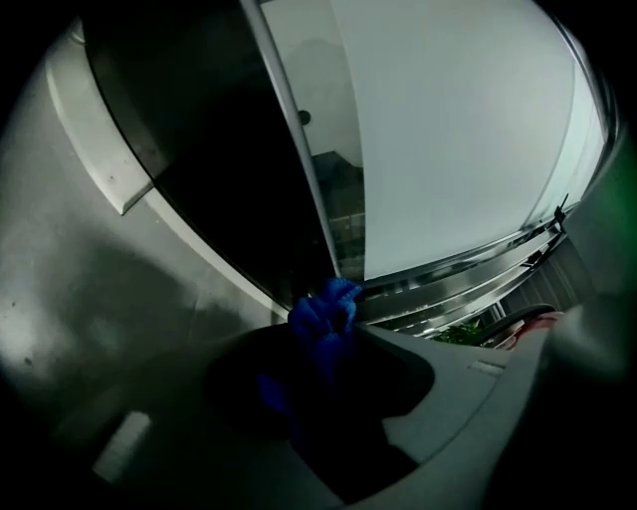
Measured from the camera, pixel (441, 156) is 0.134 m away.
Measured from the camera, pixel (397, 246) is 0.255 m away.
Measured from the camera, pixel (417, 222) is 0.215 m away.
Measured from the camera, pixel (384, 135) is 0.120 m away.
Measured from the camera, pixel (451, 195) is 0.178 m away.
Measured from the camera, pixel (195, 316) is 0.136 m away.
